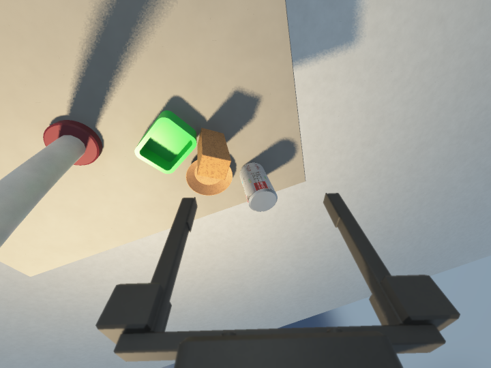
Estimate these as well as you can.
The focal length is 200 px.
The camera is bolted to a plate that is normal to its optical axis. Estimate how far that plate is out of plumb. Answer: 53 degrees
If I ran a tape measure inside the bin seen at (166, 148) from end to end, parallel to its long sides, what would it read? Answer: 8.9 centimetres
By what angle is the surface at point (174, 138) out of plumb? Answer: 90 degrees
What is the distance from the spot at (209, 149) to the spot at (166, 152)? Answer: 14.4 centimetres
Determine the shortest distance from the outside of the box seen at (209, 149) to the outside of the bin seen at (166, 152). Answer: 0.6 centimetres
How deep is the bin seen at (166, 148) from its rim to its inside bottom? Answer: 3.9 centimetres
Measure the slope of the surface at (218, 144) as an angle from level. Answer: 90 degrees
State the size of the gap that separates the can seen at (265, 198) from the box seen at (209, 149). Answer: 7.7 centimetres
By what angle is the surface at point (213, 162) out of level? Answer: 0 degrees
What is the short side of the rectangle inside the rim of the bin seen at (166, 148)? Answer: 6.8 centimetres
